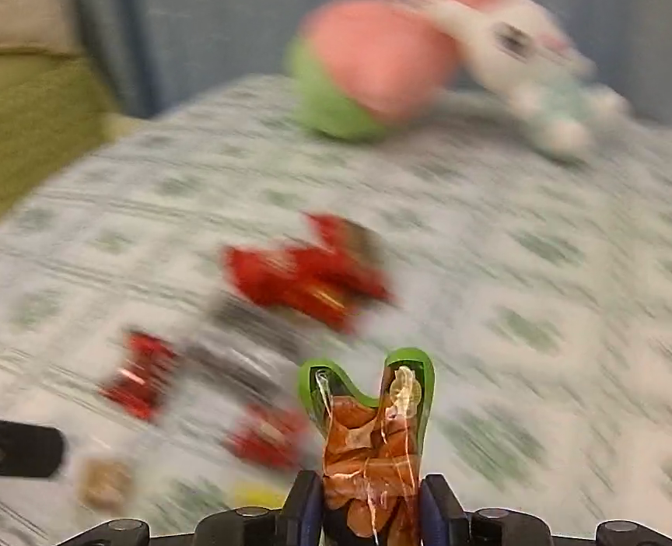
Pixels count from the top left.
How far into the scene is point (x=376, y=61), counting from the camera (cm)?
About 48.4 centimetres.
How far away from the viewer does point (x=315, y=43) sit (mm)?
About 531 millimetres.
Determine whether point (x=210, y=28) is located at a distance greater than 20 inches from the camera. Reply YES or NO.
YES.
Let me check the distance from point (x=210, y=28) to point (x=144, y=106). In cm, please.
About 33.6 centimetres.
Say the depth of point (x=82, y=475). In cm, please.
About 24.6 centimetres.
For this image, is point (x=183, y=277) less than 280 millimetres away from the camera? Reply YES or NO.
NO.
